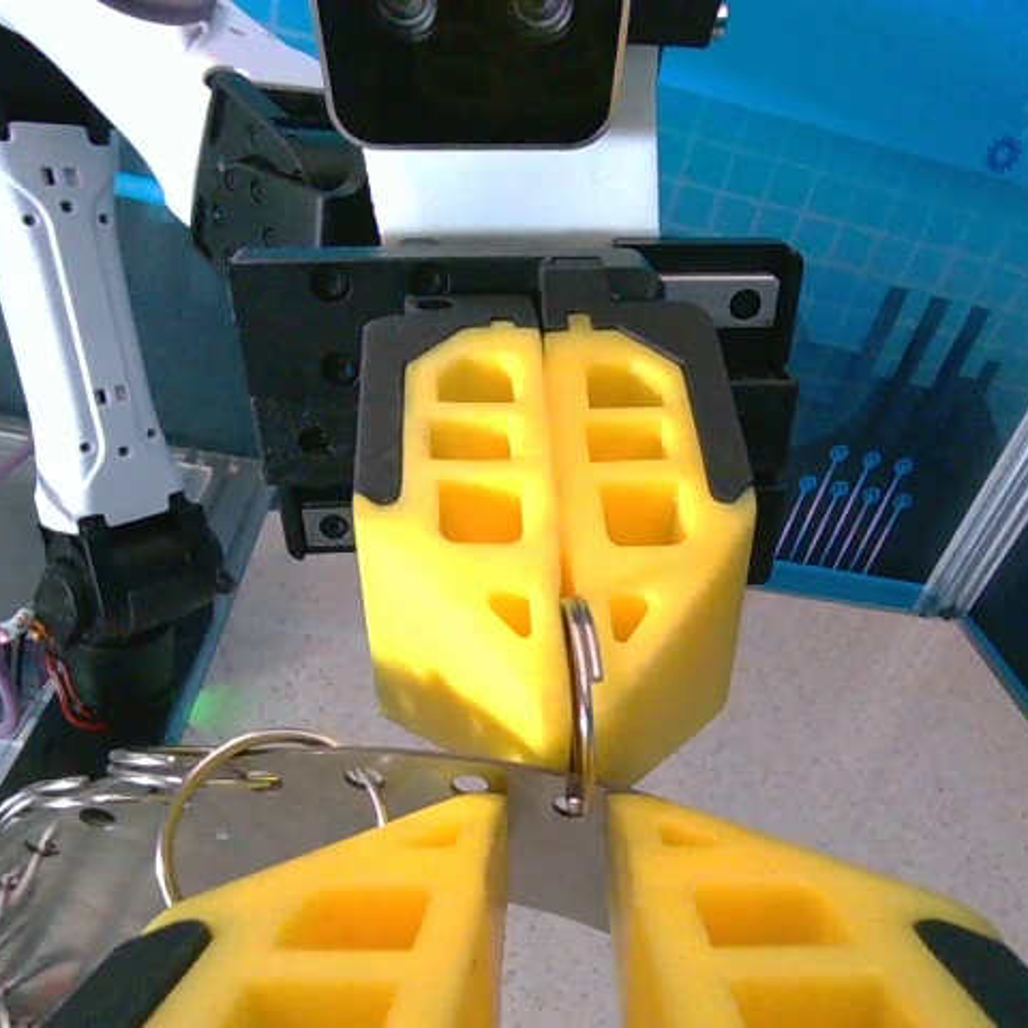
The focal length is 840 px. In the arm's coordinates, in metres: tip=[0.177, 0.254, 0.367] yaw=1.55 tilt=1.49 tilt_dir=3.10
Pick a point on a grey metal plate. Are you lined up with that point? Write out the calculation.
Grey metal plate: pixel (418, 787)
Spot straight below the gripper: (557, 833)
Offset right in the picture ≈ -0.016 m
Offset up in the picture ≈ 0.002 m
Picture right, in the arm's axes = (cos(yaw), sin(yaw)) = (cos(1.55), sin(1.55)) = (0.021, 1.000)
Picture up, in the arm's axes = (-sin(yaw), cos(yaw)) = (-1.000, 0.021)
Move = offset right · picture right + offset up · picture up = -0.016 · (0.021, 1.000) + 0.002 · (-1.000, 0.021) = (-0.002, -0.016) m
Target = tip + move = (0.177, 0.254) + (-0.002, -0.016) = (0.175, 0.238) m
Distance to move = √((-0.002)² + (-0.016)²) = 0.016 m
Lined up (within 0.02 m)? 0.016 < 0.02, so yes
